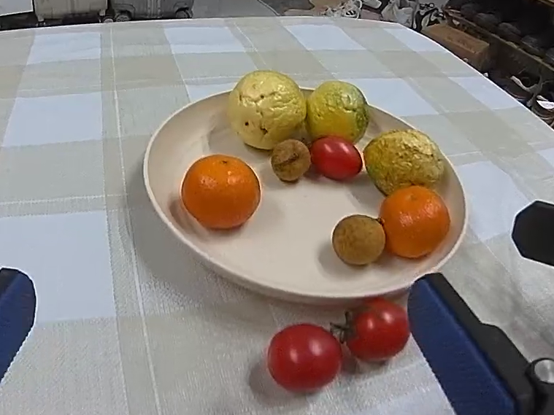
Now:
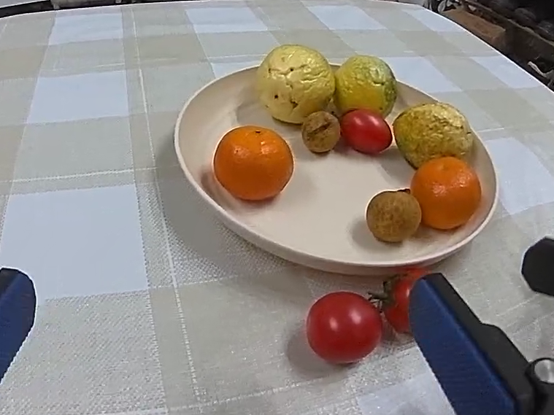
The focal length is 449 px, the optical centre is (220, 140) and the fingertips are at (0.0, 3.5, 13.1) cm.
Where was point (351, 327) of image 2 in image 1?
[311, 359]
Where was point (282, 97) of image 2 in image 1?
[252, 124]
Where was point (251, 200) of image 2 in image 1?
[218, 229]
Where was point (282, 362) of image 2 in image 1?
[243, 390]
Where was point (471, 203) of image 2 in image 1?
[438, 232]
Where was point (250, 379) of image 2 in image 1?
[213, 406]
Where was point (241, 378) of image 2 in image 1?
[204, 405]
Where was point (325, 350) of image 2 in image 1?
[286, 380]
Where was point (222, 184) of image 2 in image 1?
[190, 212]
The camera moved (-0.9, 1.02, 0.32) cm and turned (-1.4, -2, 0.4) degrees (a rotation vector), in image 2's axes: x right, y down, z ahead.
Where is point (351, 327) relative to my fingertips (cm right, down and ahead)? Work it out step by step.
In image 1: (311, 359)
Lens distortion: too large to triangulate
Depth by eye ≈ 16.0 cm
Right of the camera ≈ 5.2 cm
Down from the camera ≈ 7.4 cm
From the fingertips = (right, down, depth) - fingertips = (5.2, 7.4, 16.0) - (0.0, 3.5, 13.1) = (5.2, 3.9, 2.9) cm
Between the fingers? no
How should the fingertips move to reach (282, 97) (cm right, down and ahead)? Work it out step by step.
In image 1: (252, 124)
Lens distortion: small
With the camera's turn undone = (252, 124) rotated by (1.4, 2, -0.4) degrees = (268, 113)
Parallax in y = 113 - 97 = 16 px
Pixels from centre = 113 - 140 = -27 px
Depth = (focal length · move down - pixels from centre · move ahead) / parallax = (449 · 1.02 - (-27) · 0.32) / 16 = (457.98 - (-8.64)) / 16 = 466.62 / 16 = 29.2 cm
Right of the camera = (x - centre x) · depth / focal length = (282 - 220) · 29.2 / 449 = 4.0 cm
Down from the camera = (y - centre y) · depth / focal length = (97 - 140) · 29.2 / 449 = -2.8 cm
From the fingertips = (right, down, depth) - fingertips = (4.0, -2.8, 29.2) - (0.0, 3.5, 13.1) = (4.0, -6.3, 16.1) cm
Between the fingers? no
